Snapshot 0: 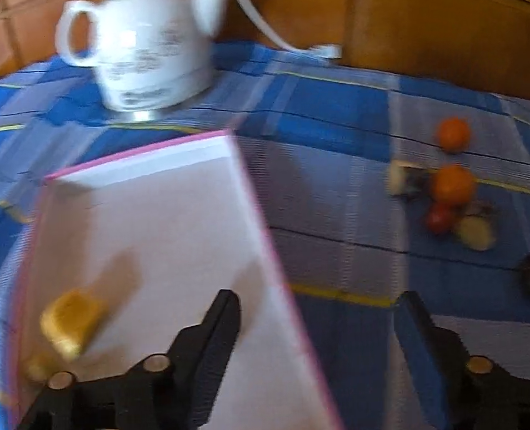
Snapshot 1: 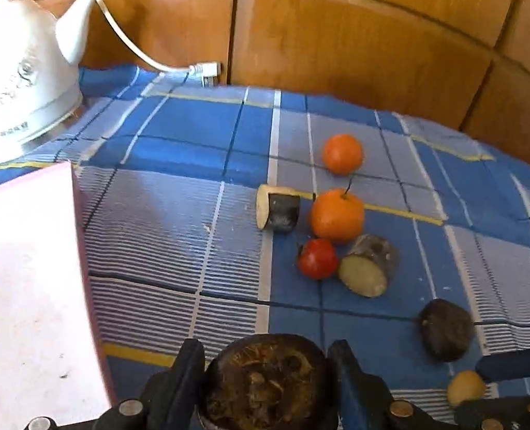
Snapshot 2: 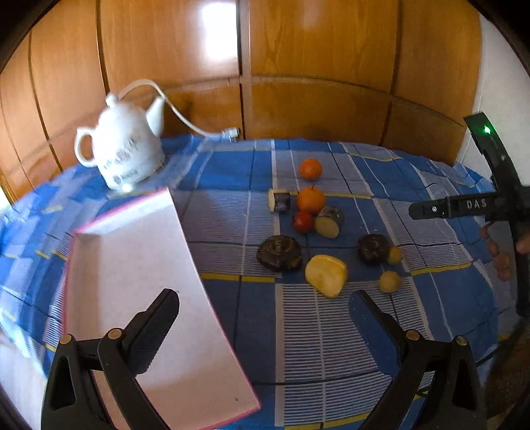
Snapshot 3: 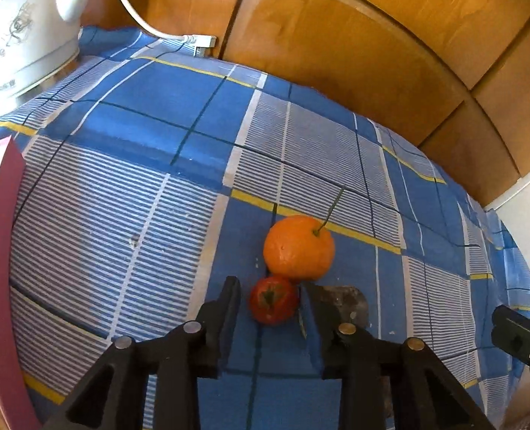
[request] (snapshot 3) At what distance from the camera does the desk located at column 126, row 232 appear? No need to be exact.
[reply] 12 cm
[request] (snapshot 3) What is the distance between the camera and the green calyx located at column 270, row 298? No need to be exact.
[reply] 11 cm
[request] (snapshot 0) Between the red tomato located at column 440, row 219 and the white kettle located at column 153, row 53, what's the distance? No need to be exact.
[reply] 32 cm
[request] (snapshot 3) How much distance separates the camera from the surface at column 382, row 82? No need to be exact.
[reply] 28 cm
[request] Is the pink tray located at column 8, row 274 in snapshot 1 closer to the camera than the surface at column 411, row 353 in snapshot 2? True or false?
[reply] False
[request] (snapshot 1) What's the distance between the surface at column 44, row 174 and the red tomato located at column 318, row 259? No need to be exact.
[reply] 21 cm
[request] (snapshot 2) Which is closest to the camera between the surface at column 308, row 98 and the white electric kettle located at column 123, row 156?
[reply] The white electric kettle located at column 123, row 156
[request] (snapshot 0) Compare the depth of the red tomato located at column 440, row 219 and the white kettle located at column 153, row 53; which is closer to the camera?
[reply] The red tomato
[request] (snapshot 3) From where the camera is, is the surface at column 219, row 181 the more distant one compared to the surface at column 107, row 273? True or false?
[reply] True
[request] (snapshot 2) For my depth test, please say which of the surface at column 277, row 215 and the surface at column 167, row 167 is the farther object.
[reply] The surface at column 167, row 167
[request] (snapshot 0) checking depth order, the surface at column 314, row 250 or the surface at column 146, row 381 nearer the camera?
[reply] The surface at column 146, row 381
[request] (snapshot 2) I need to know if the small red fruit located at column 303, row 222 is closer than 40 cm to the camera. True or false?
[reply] True
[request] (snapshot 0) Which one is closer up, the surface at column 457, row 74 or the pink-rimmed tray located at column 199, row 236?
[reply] The pink-rimmed tray located at column 199, row 236
